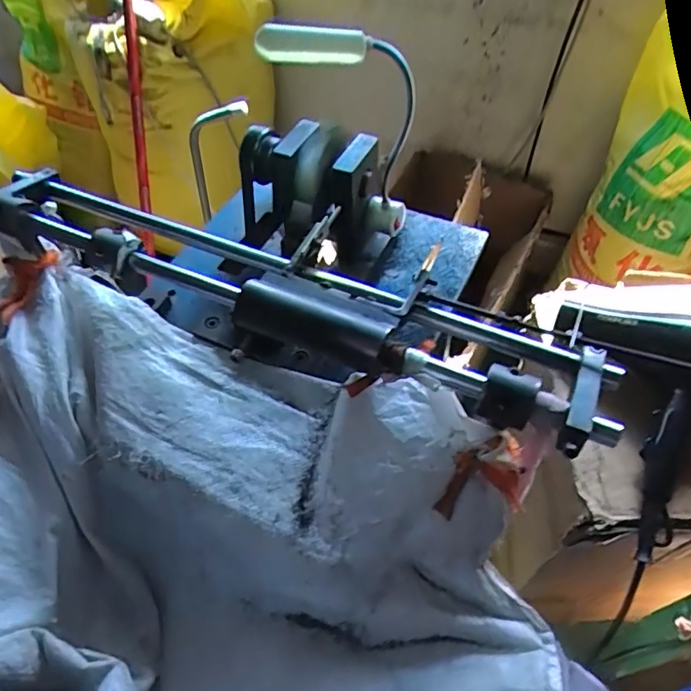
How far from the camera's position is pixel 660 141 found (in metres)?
0.872

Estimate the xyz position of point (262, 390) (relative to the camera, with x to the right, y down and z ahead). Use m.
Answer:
(-0.077, 0.041, 0.502)

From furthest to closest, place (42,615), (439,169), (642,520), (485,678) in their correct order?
(439,169)
(642,520)
(42,615)
(485,678)

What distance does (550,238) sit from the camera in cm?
134.1

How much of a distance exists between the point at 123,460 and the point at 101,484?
0.110 ft

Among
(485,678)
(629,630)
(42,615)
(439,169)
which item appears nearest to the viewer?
(485,678)

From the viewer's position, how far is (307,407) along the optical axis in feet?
1.607

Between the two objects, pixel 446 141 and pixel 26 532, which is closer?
pixel 26 532

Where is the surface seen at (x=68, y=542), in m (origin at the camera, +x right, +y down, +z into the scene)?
(-0.236, 0.167, 0.463)

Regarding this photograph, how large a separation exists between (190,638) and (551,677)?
28.6cm

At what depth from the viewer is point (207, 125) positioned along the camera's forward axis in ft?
2.987

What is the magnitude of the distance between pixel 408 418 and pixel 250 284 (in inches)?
6.44

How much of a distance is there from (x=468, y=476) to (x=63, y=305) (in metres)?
0.413

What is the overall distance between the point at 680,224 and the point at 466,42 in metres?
0.621

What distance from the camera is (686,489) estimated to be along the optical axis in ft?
1.736

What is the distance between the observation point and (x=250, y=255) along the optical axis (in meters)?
0.487

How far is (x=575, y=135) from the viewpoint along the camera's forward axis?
117.7cm

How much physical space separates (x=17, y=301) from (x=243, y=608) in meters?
0.363

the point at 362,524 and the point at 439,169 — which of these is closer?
the point at 362,524

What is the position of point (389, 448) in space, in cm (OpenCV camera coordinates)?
(3.4, 8.0, 42.5)

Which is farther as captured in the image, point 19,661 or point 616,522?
point 616,522

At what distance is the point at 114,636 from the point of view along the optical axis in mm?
459

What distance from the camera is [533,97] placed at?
117.1cm
